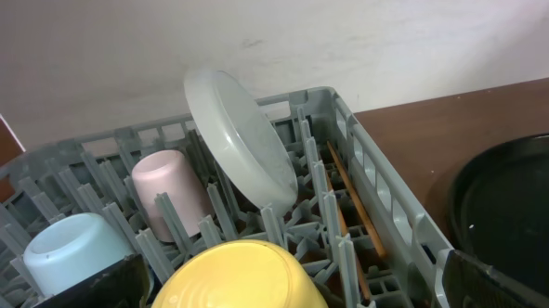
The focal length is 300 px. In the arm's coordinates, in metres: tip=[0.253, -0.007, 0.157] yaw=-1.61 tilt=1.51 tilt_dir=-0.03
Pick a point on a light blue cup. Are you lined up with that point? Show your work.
Light blue cup: pixel (79, 246)
Spot straight below the gripper: below the image
Error right in the image ≈ -0.176 m
Error up in the image ≈ 0.096 m
Image right, in the arm's axes = (cos(yaw), sin(yaw)) = (cos(-1.61), sin(-1.61)) = (-0.039, -0.999)
Image up, in the arm's axes = (-sin(yaw), cos(yaw)) = (0.999, -0.039)
Move = error right × image right + error up × image up = -0.176 × (-0.039, -0.999) + 0.096 × (0.999, -0.039) = (0.103, 0.172) m
Goal = tip + move = (0.253, -0.007) + (0.103, 0.172) = (0.356, 0.165) m
Length of the move = √(0.103² + 0.172²) = 0.200 m
Lined up (within 0.02 m)? 0.200 ≥ 0.02, so no
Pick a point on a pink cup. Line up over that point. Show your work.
Pink cup: pixel (163, 174)
Spot straight below the gripper: below the image
Error right in the image ≈ -0.146 m
Error up in the image ≈ 0.188 m
Image right, in the arm's axes = (cos(yaw), sin(yaw)) = (cos(-1.61), sin(-1.61)) = (-0.039, -0.999)
Image up, in the arm's axes = (-sin(yaw), cos(yaw)) = (0.999, -0.039)
Move = error right × image right + error up × image up = -0.146 × (-0.039, -0.999) + 0.188 × (0.999, -0.039) = (0.194, 0.139) m
Goal = tip + move = (0.253, -0.007) + (0.194, 0.139) = (0.447, 0.132) m
Length of the move = √(0.194² + 0.139²) = 0.239 m
Lined up to begin with (within 0.02 m)? 0.239 ≥ 0.02, so no
